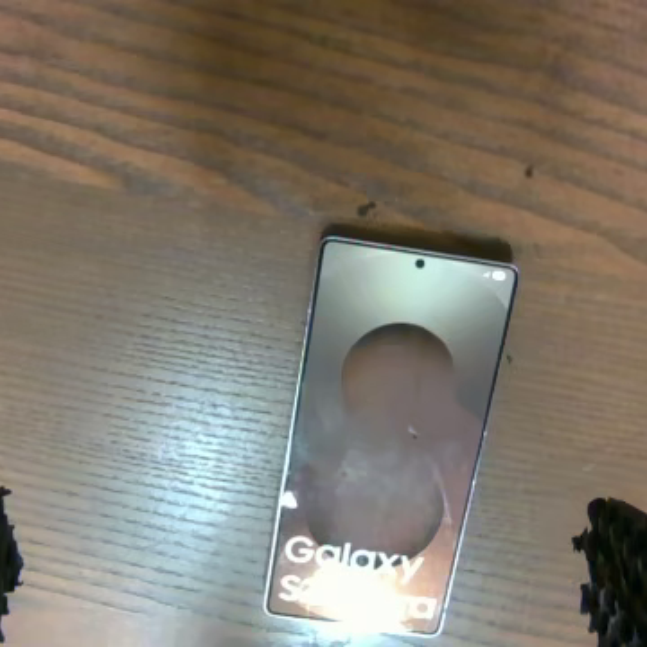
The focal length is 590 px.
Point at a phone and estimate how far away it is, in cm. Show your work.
Position in the image: (410, 308)
Endpoints: (292, 423), (478, 454)
Size in pixels = √((478 − 292)² + (454 − 423)²) = 189 px
Real size ≈ 7.6 cm
Depth = focal length × real size ÷ size in pixels = 590 × 7.6 ÷ 189 = 23.7 cm
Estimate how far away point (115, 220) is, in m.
0.223
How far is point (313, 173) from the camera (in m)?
0.222
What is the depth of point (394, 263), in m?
0.220
